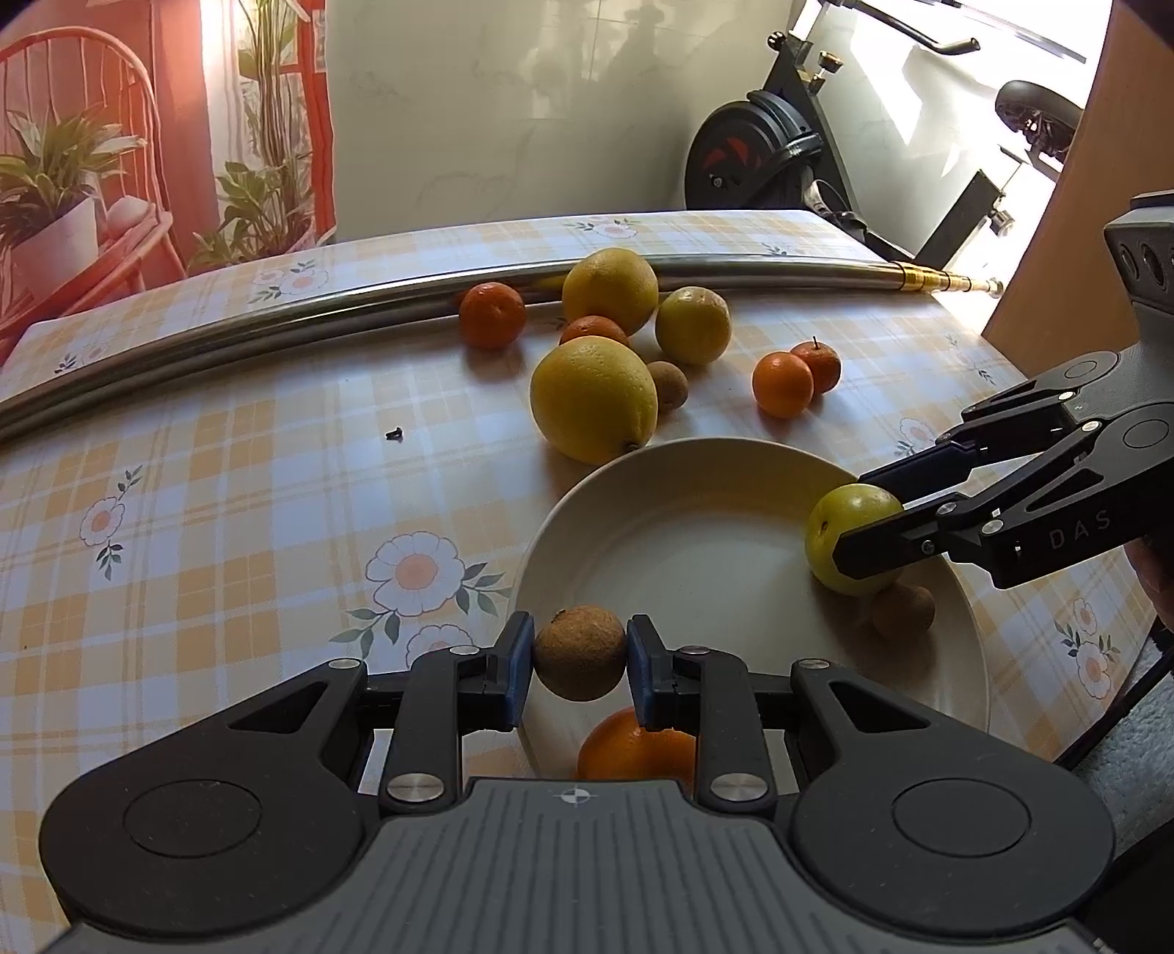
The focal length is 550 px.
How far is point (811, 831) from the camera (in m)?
0.049
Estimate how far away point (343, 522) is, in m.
0.223
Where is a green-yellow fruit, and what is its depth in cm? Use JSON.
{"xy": [593, 392], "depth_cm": 22.5}
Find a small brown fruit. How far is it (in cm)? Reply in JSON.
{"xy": [580, 650], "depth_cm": 13.3}
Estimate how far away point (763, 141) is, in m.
1.024
